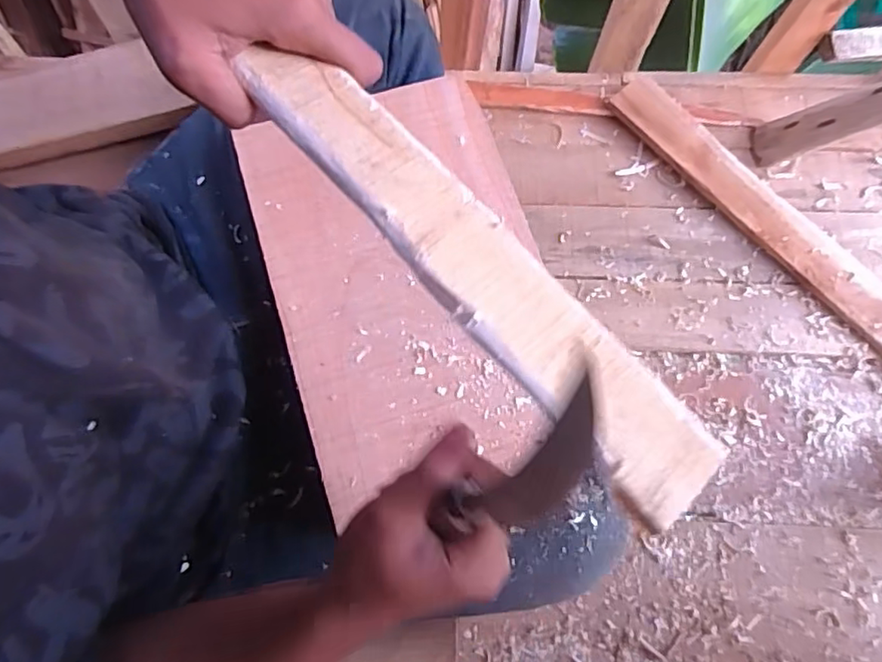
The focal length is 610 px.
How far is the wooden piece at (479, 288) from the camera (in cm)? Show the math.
Endpoints: (251, 47), (683, 513)
Real size ≈ 26.9 cm
Size in pixels = √((683 − 251)² + (513 − 47)²) = 635 px
Depth = focal length × real size / size in pixels = 610 × 26.9 / 635 = 25.8 cm
